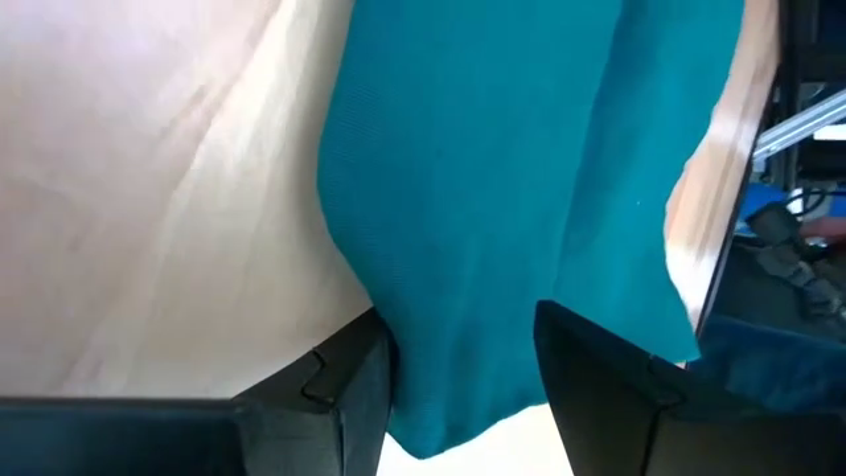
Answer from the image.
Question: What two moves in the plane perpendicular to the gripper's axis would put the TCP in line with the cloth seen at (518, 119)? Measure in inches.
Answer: It's 0.7in to the right and 1.8in up.

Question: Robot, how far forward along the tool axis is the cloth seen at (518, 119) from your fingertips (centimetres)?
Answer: 4.2cm from the fingertips.

